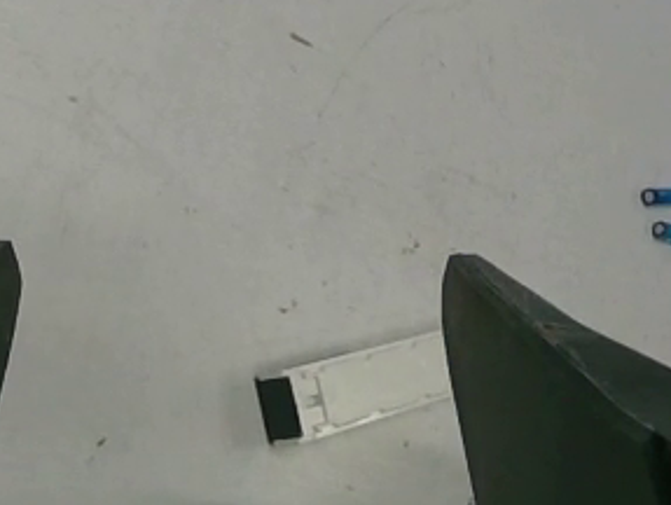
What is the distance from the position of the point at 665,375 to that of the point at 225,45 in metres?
0.34

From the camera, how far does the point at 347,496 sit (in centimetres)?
39.8

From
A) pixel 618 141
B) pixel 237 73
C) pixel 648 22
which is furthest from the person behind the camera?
pixel 648 22

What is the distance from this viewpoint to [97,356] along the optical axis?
34.5 cm

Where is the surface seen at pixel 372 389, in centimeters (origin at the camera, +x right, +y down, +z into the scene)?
(1.5, 5.6, 38.9)

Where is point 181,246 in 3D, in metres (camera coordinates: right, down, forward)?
(-0.063, -0.003, 0.375)

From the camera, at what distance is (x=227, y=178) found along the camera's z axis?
0.40 metres

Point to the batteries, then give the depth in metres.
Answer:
[669,195], 0.570 metres

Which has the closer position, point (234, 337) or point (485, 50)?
point (234, 337)

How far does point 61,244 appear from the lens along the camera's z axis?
34.5cm

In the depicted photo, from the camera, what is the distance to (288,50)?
42.9cm

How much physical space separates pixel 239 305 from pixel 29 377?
94mm

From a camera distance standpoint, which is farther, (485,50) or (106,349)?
(485,50)

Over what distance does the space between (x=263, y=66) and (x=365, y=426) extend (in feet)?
0.55

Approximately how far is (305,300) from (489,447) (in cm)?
28.4

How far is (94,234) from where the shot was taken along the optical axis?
0.35 m

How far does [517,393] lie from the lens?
10.9 centimetres

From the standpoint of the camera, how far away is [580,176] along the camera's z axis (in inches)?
21.03

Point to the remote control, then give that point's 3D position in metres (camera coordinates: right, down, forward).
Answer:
(356, 391), at (0.008, 0.056, 0.383)
